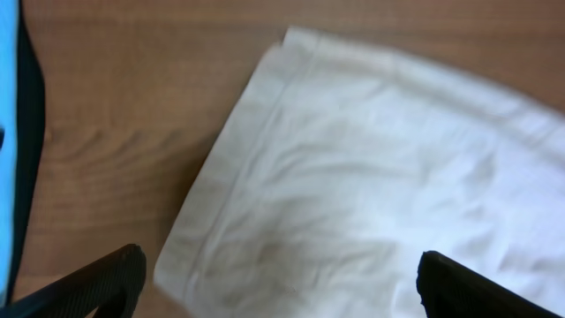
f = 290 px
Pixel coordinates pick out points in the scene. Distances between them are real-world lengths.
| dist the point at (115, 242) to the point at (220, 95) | 151 mm. |
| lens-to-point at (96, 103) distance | 232 mm. |
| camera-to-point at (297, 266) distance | 251 mm. |
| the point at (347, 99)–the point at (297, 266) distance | 151 mm. |
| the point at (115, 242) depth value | 239 mm. |
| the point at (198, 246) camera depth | 244 mm. |
